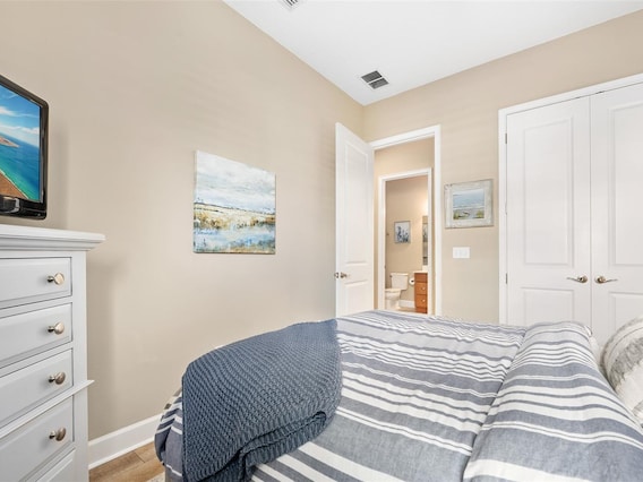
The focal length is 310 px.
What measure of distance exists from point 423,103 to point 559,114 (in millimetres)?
1251

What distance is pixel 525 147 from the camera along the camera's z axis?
2.65m

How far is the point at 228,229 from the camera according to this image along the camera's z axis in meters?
2.28

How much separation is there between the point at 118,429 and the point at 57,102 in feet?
5.63

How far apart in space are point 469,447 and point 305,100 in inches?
119

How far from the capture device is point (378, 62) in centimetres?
294

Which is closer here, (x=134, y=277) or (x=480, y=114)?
(x=134, y=277)

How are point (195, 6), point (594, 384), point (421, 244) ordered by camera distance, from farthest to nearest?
point (421, 244)
point (195, 6)
point (594, 384)

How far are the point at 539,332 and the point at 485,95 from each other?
247 centimetres

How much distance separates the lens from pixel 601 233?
7.56ft

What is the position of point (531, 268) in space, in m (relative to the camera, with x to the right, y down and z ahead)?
(1.82, 0.24, 2.59)

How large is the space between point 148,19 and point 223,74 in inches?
20.4

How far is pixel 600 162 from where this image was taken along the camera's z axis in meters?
2.32

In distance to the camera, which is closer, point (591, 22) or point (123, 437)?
point (123, 437)

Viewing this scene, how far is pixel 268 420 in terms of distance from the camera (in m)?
0.73

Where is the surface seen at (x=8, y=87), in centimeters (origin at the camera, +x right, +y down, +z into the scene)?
(-115, -57, 120)

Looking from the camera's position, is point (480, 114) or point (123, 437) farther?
point (480, 114)

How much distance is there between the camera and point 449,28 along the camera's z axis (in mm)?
2469

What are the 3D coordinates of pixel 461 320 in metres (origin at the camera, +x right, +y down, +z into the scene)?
(0.82, 0.47, 1.78)

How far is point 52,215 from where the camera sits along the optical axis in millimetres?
1539

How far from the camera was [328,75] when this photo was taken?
3.18m

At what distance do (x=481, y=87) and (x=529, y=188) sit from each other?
3.57 ft

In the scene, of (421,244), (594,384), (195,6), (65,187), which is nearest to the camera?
(594,384)
